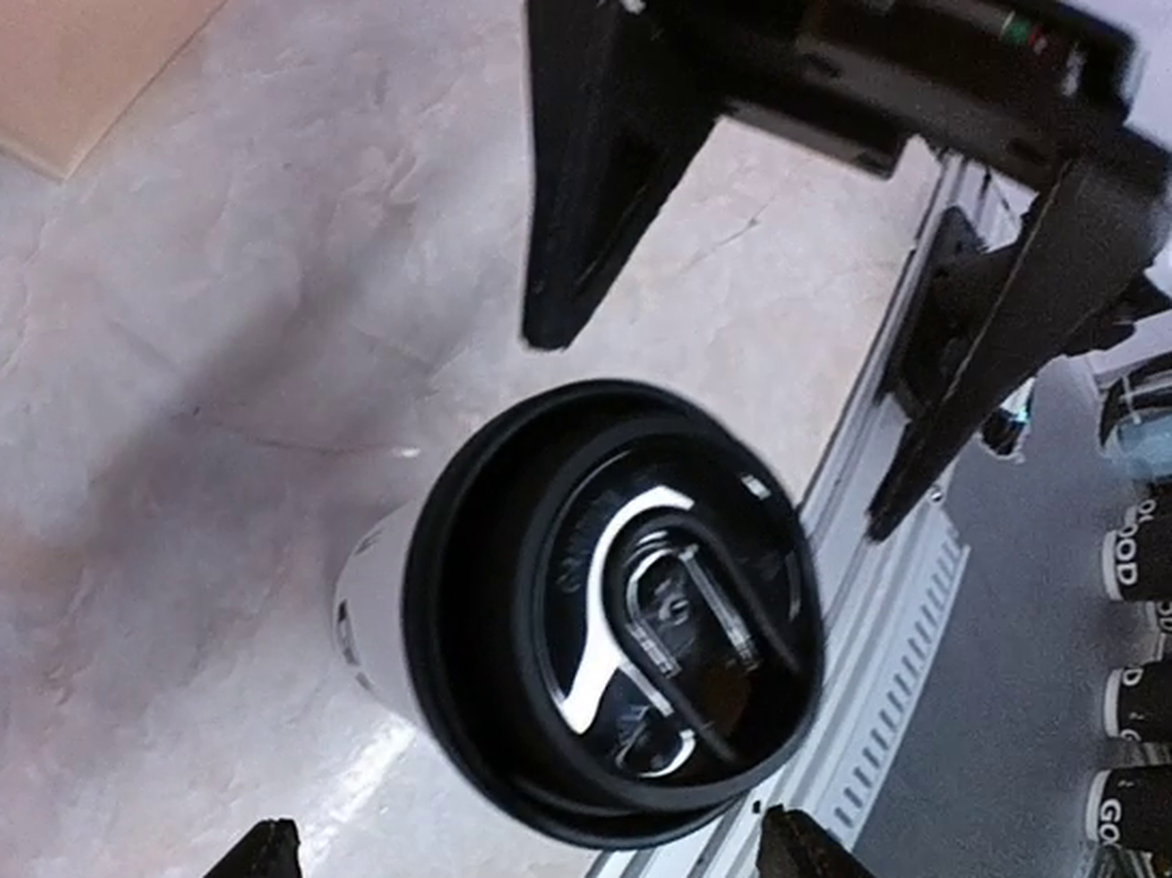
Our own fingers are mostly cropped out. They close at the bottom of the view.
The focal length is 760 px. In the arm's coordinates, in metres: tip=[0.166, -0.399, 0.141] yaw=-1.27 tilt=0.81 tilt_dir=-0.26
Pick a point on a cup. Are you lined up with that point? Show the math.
Cup: at (582, 610)
Going straight down, the gripper lands at: (307, 738)
Error right in the picture ≈ 0.017 m
Error up in the picture ≈ 0.035 m
Picture right, in the arm's axes = (cos(yaw), sin(yaw)) = (cos(-1.27), sin(-1.27)) = (0.296, -0.955)
Picture up, in the arm's axes = (-sin(yaw), cos(yaw)) = (0.955, 0.296)
Move = error right × picture right + error up × picture up = 0.017 × (0.296, -0.955) + 0.035 × (0.955, 0.296) = (0.038, -0.006) m
Target = tip + move = (0.166, -0.399) + (0.038, -0.006) = (0.204, -0.405) m
Distance to move = √(0.038² + (-0.006)²) = 0.038 m
Lined up (within 0.02 m)? 0.038 ≥ 0.02, so no
